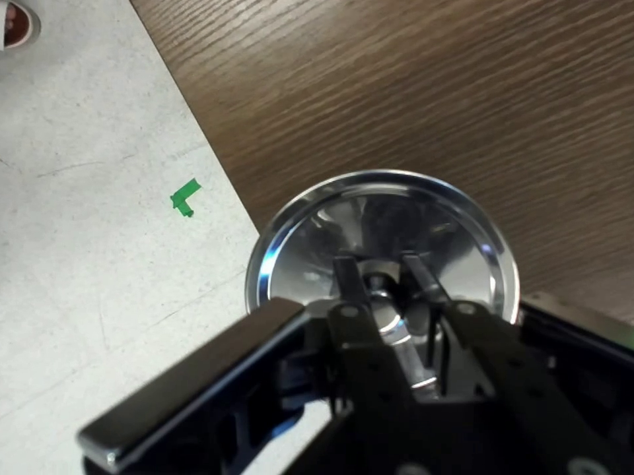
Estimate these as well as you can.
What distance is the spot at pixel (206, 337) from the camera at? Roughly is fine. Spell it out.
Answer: One hundred six centimetres.
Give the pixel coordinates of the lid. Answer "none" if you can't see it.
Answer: (304, 278)
